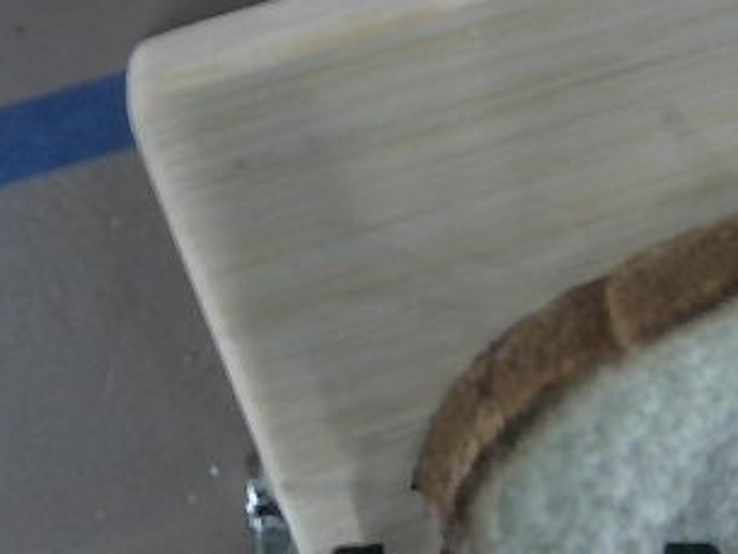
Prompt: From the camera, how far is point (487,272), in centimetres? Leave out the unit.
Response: 14.3

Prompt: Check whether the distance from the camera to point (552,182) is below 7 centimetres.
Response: no

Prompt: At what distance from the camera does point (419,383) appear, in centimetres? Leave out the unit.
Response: 15.0

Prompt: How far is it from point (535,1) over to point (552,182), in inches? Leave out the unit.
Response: 0.9

